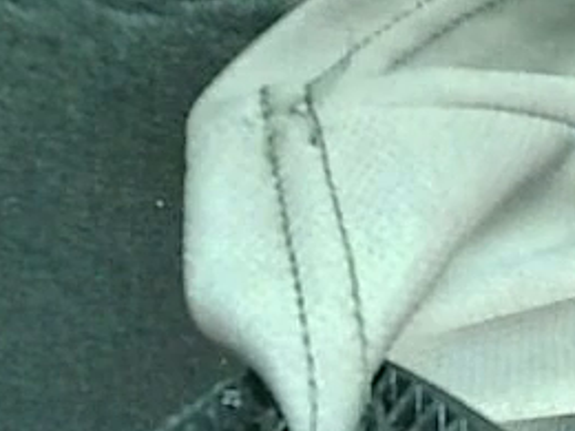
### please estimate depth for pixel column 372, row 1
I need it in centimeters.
15.3cm

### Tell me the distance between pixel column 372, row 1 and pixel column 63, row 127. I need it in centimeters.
7.3cm

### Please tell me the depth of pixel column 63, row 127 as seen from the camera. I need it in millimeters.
199mm

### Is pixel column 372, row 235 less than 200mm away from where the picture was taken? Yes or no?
yes

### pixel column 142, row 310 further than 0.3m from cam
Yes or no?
no

